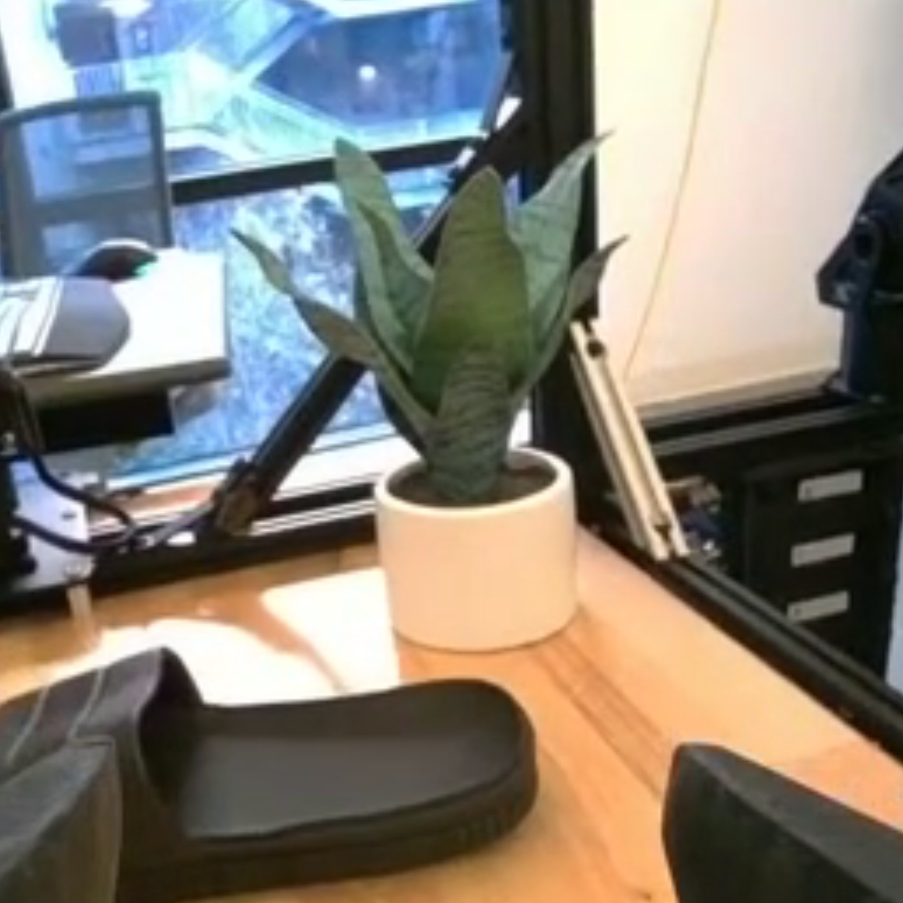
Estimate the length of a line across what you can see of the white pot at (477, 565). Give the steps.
Real span ≈ 9.3 cm
Edge pixels: (383, 561), (575, 543)
Span in the image = √((575 - 383)² + (561 - 543)²) = 193 px
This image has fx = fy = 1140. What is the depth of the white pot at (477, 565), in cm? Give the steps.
Distance = focal length · real span / span in the image = 1140 · 9.3 / 193 = 54.9 cm
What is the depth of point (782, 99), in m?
2.93
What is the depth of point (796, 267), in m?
3.11
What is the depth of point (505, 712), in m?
0.44
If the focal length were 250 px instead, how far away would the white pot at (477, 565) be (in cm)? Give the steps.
Distance = focal length · real span / span in the image = 250 · 9.3 / 193 = 12.0 cm
